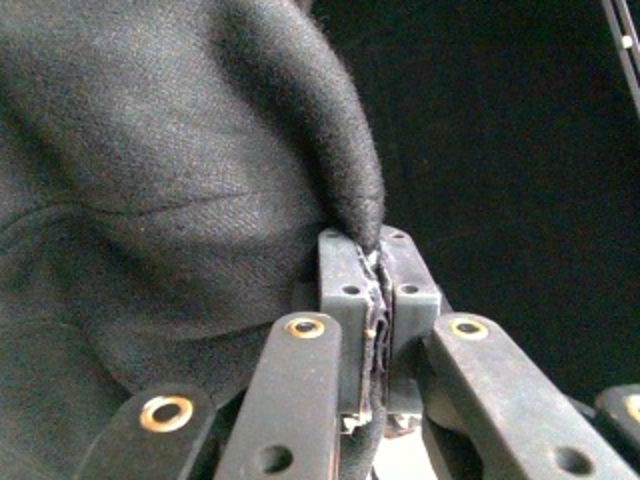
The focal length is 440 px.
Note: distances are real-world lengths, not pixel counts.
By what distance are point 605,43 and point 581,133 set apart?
0.197m

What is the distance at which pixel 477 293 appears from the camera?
1.221 meters

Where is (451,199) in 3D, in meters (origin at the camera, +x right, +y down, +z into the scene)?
(0.371, -0.116, 1.227)

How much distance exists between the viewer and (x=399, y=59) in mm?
1261

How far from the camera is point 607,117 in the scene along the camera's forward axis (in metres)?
0.973

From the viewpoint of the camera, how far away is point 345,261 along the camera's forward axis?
0.096 metres

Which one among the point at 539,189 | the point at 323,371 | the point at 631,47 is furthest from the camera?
the point at 539,189

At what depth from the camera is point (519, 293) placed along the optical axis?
1152mm

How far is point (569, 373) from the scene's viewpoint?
1.107 metres

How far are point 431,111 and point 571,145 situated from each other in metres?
0.374

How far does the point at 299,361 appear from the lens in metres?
0.067

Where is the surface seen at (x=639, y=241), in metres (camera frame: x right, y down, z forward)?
(0.726, 0.002, 0.974)

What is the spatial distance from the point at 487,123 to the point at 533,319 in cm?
53.3

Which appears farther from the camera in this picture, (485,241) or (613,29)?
(485,241)

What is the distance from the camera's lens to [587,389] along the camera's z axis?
3.568 feet

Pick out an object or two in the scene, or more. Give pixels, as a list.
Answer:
- fabric (119, 231)

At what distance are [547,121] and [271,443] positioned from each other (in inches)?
46.86

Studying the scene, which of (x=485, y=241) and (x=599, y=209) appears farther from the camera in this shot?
(x=485, y=241)
